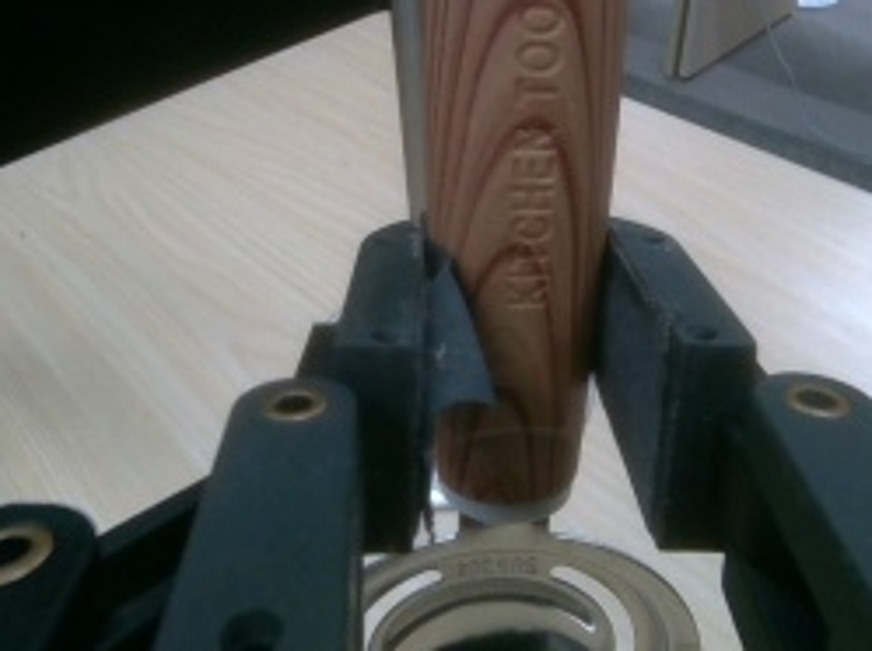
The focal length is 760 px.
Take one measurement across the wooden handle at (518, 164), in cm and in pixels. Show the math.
Physical span ≈ 2.2 cm
Edge pixels: (428, 162), (610, 167)
Apparent span = √((610 − 428)² + (167 − 162)²) = 182 px
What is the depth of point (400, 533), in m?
0.080
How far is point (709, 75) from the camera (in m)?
2.110
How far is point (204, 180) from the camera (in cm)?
52.8
